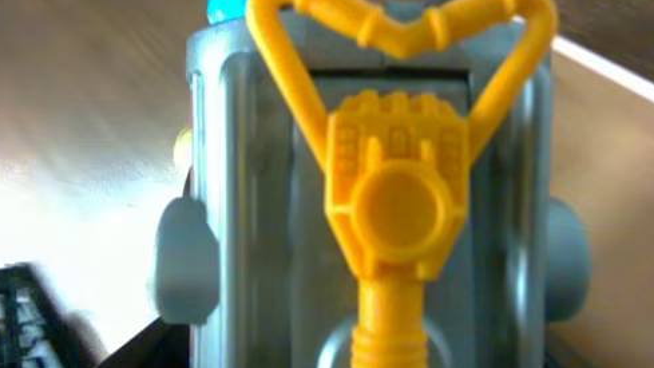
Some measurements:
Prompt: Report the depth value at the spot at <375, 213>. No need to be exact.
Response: approx. 6 cm

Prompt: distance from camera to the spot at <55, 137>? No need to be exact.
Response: approx. 50 cm

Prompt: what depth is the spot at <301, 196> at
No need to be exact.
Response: approx. 7 cm

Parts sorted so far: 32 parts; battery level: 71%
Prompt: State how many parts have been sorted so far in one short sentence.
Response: So far, 32 parts have been sorted.

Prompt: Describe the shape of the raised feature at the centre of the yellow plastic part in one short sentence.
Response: It is a round, circular ring.

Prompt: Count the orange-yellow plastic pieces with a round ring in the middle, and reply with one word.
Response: One

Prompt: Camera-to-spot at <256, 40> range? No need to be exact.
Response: approx. 6 cm

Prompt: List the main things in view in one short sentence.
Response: A grey plastic object with a yellow plastic piece on it, a bright blue item at the top, a dark object at the lower left and a brown surface are in view.

